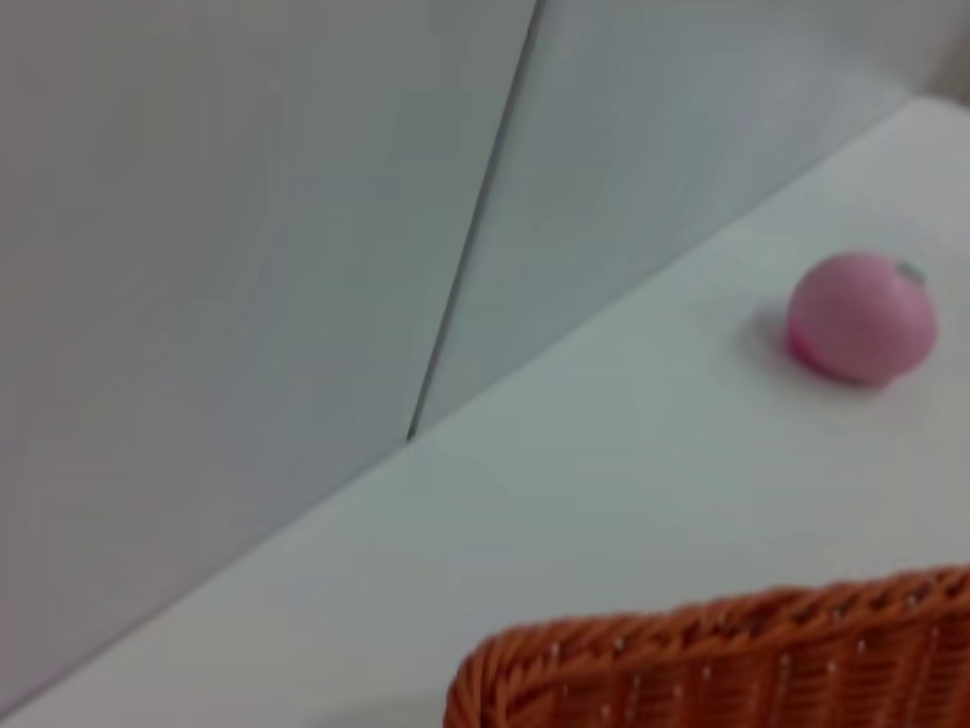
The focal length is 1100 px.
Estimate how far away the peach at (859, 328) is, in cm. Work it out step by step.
Physical size ≈ 7.1 cm
Edges: (845, 381), (881, 254)
Apparent size = √((881 − 845)² + (381 − 254)²) = 132 px
Depth = focal length × physical size / apparent size = 1100 × 7.1 / 132 = 59.2 cm
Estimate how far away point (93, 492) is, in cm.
30.2
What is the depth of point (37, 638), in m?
0.322
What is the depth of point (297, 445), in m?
0.383
